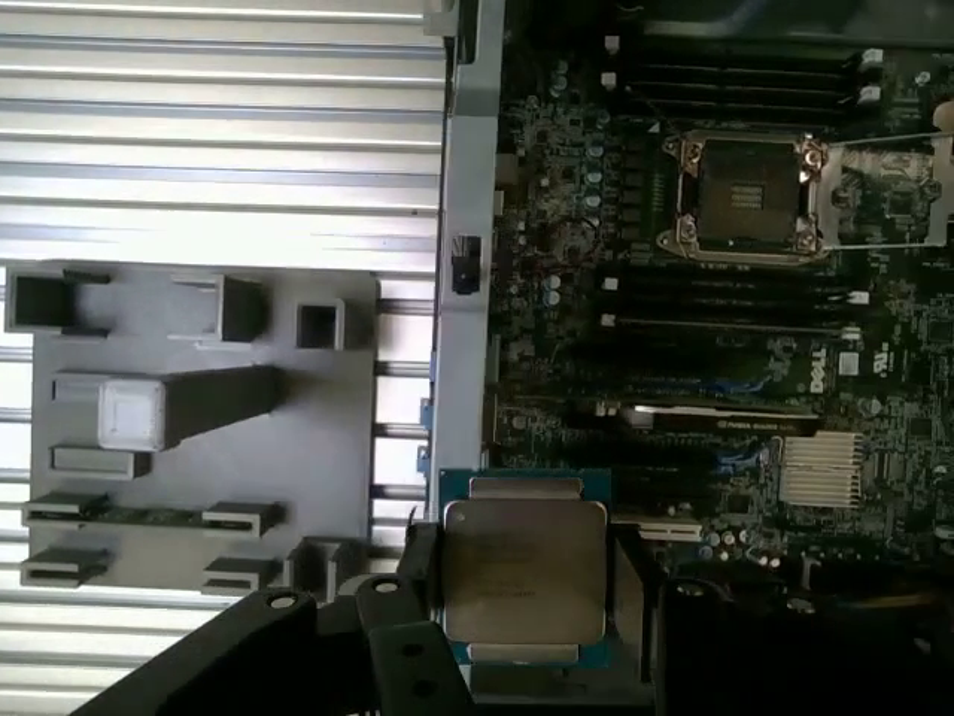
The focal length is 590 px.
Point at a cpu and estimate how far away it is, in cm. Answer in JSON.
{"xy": [522, 573], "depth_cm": 15.5}
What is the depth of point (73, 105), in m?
0.372
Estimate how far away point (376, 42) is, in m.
0.367
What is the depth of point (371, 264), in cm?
37.2
